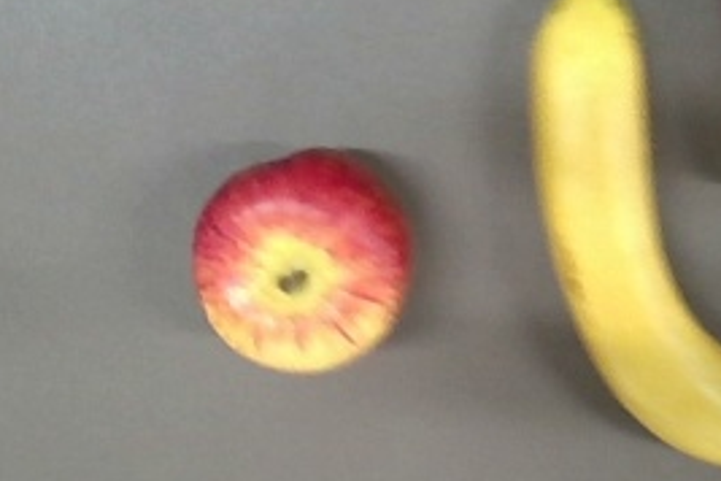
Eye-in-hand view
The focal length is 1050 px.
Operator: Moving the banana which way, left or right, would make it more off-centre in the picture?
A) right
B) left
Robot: A
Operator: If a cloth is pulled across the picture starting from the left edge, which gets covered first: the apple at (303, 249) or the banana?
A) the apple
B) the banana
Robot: A
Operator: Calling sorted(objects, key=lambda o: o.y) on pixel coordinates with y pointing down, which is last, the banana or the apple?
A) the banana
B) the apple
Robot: A
